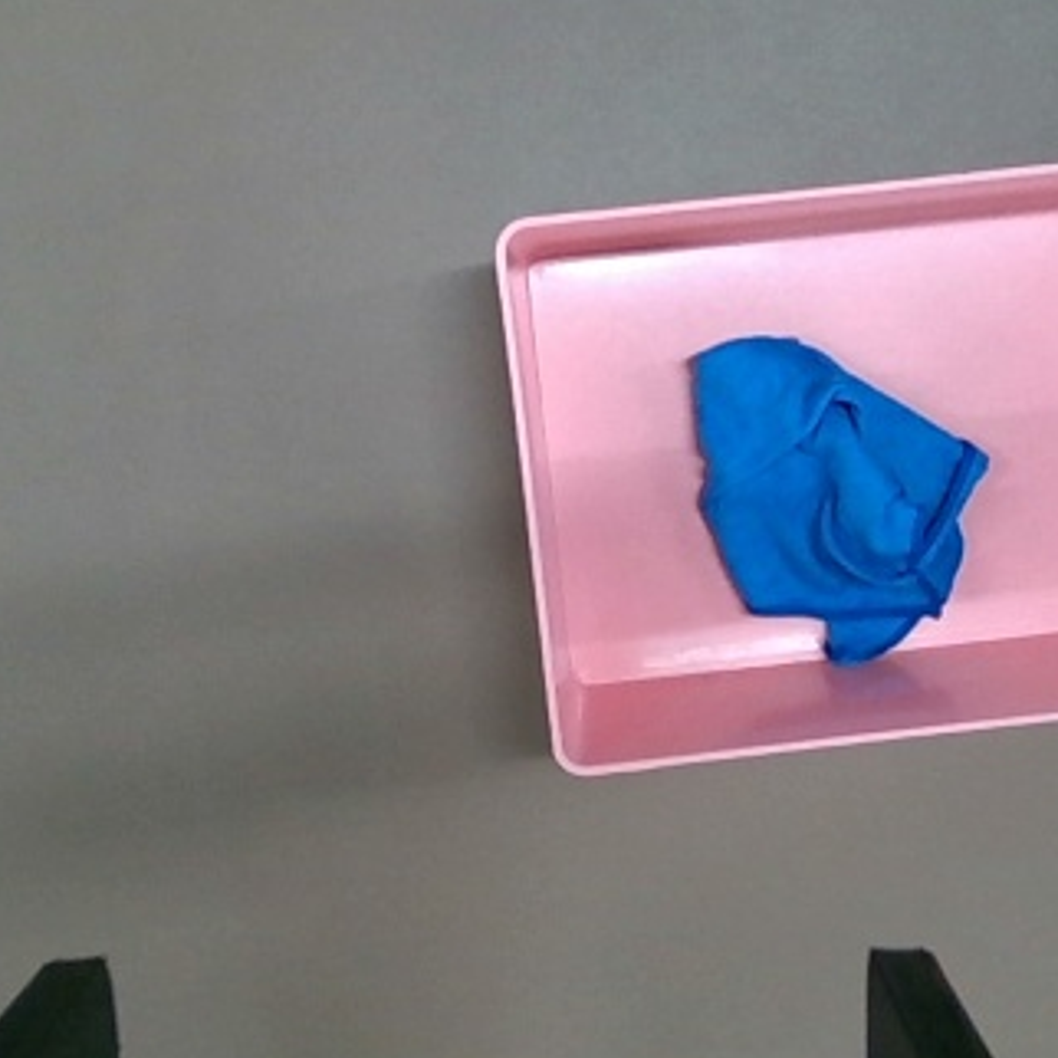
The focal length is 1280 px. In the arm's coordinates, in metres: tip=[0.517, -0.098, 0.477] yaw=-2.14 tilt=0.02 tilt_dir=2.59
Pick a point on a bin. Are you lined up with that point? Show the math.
Bin: at (540, 510)
Where the gripper would land: (544, 513)
Gap right in the image: about -0.002 m
Gap up in the image: about 0.000 m
Image right, in the arm's axes = (cos(yaw), sin(yaw)) = (cos(-2.14), sin(-2.14)) = (-0.539, -0.842)
Image up, in the arm's axes = (-sin(yaw), cos(yaw)) = (0.842, -0.539)
Move = gap right * image right + gap up * image up = -0.002 * (-0.539, -0.842) + 0.000 * (0.842, -0.539) = (0.001, 0.002) m
Target = tip + move = (0.517, -0.098) + (0.001, 0.002) = (0.518, -0.096) m
Distance to move = sqrt(0.001^2 + 0.002^2) = 0.002 m
Lined up (within 0.02 m)? 0.002 < 0.02, so yes
